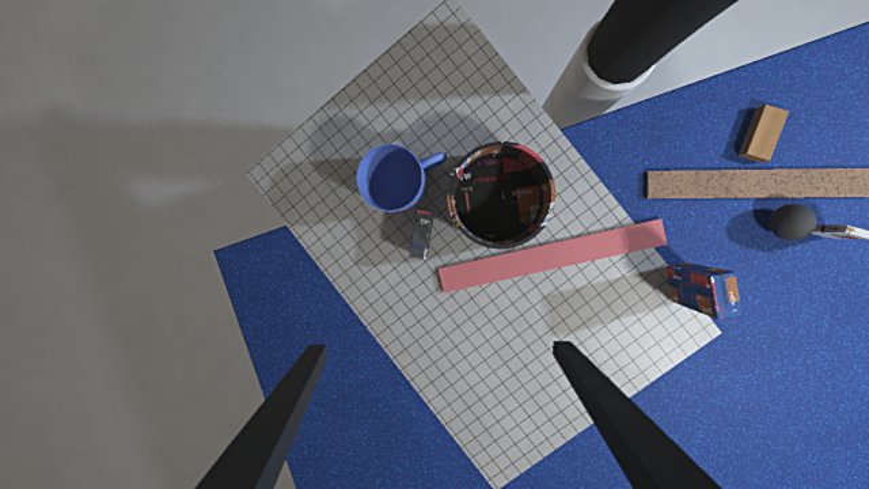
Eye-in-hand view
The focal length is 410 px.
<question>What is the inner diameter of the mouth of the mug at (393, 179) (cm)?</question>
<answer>7.6</answer>
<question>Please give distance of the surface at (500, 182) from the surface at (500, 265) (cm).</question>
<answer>10.7</answer>
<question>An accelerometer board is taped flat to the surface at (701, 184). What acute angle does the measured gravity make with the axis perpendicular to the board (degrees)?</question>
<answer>0</answer>
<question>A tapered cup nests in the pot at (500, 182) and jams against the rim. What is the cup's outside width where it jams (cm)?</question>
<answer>11.3</answer>
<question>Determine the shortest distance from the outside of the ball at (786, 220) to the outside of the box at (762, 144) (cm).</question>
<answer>5.5</answer>
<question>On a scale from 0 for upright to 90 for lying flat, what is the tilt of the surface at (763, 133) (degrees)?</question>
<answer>89</answer>
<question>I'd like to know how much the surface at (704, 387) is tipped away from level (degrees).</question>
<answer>0</answer>
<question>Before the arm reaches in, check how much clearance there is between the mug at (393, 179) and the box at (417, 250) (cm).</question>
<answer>0.7</answer>
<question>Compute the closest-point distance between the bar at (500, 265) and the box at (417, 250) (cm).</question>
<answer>2.1</answer>
